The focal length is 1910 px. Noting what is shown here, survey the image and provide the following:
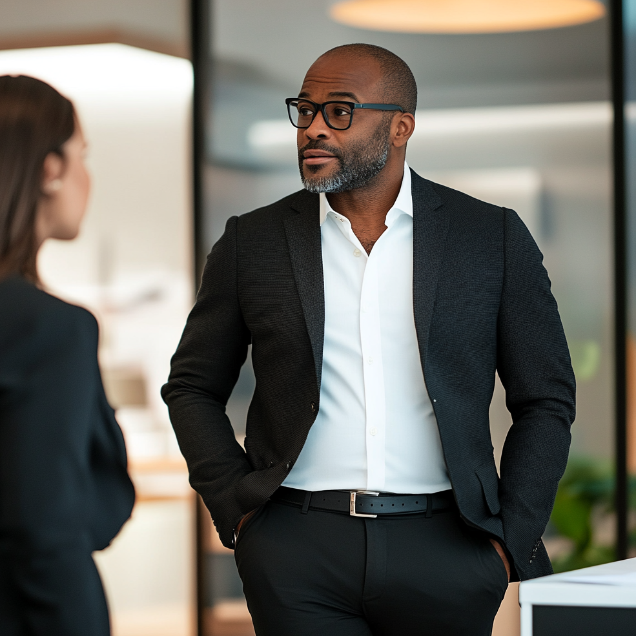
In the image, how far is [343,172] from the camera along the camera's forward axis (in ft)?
14.5

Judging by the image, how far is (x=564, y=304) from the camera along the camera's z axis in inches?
281

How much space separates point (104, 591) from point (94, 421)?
25 cm

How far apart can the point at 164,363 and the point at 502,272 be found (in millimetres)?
3375

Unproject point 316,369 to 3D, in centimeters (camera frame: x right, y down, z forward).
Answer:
(0, 11, 420)

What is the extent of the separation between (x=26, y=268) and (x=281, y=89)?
15.4 ft

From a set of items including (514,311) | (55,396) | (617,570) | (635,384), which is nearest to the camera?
(55,396)

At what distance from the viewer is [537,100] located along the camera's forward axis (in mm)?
7192

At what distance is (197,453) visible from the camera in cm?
453

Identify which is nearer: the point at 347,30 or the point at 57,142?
the point at 57,142

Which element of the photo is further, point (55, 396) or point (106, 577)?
point (106, 577)

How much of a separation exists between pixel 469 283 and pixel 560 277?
2.78m

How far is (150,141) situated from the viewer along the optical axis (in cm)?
773

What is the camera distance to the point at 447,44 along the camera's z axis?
7.25 meters

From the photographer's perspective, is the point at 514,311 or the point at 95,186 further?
the point at 95,186

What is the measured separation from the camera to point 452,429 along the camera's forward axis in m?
4.20

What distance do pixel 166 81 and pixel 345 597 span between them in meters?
3.97

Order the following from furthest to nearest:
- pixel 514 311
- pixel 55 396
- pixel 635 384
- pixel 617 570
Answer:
1. pixel 635 384
2. pixel 514 311
3. pixel 617 570
4. pixel 55 396

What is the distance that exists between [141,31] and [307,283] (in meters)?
3.65

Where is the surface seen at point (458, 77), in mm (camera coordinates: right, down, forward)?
(534, -912, 7269)

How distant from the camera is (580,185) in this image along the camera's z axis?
712 cm

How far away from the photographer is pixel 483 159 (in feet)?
23.7

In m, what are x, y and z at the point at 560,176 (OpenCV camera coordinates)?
(0.91, -0.53, 7.15)
